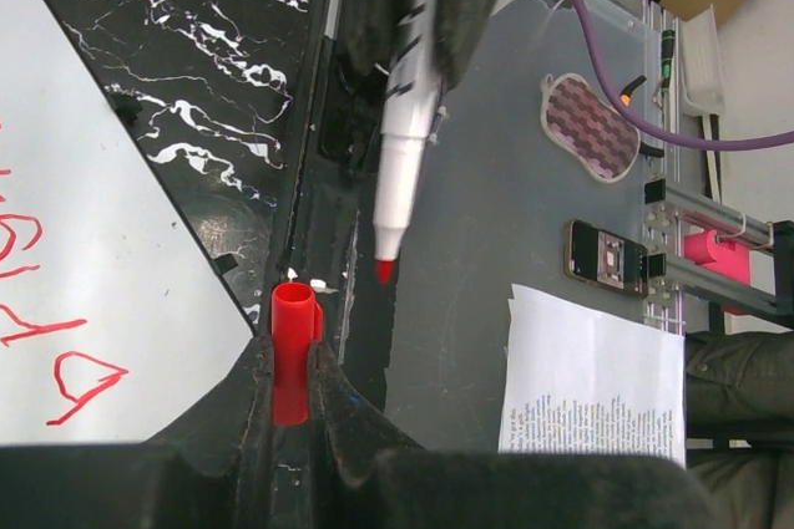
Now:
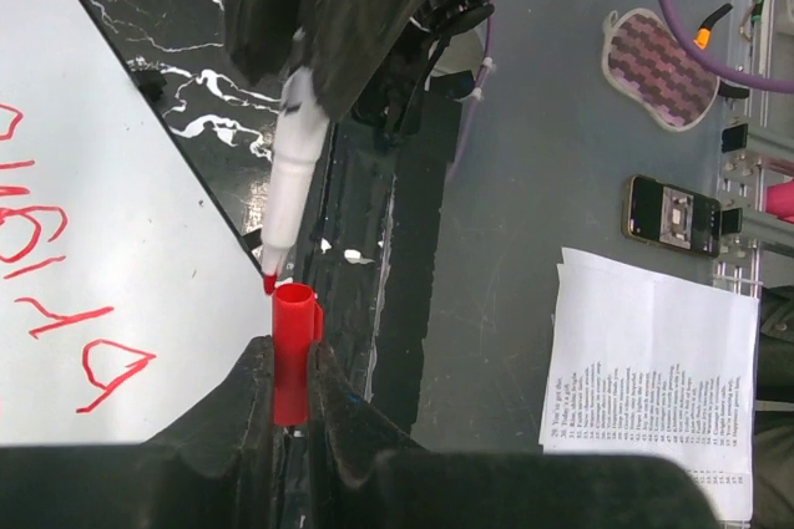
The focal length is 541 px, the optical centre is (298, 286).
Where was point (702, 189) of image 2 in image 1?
[630, 236]
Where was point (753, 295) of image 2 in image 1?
[679, 333]
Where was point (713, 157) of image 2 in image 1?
[638, 207]
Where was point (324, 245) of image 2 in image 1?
[291, 274]
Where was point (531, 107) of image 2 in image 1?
[481, 154]
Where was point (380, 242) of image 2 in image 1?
[345, 272]
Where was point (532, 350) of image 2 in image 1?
[488, 381]
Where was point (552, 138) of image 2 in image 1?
[500, 183]
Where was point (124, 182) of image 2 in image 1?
[99, 198]
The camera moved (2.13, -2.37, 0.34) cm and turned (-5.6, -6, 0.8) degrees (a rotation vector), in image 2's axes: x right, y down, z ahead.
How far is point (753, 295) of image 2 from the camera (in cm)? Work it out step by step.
Match in image 1: (679, 333)
Lens distortion: too large to triangulate
Depth ~ 66.7 cm
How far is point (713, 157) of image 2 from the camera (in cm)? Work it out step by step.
Match in image 1: (638, 207)
Lens distortion: small
With the camera's turn undone = (638, 207) rotated by (5.6, 6, -0.8) degrees = (730, 138)
Shift in y = 138 - 157 = -19 px
Pixels from centre = 138 - 286 = -148 px
Depth = (focal length * move down - pixels from centre * move ahead) / shift = (541 * (-2.37) - (-148) * 0.34) / (-19) = (-1282.17 - (-50.32)) / (-19) = -1231.85 / (-19) = 64.8 cm
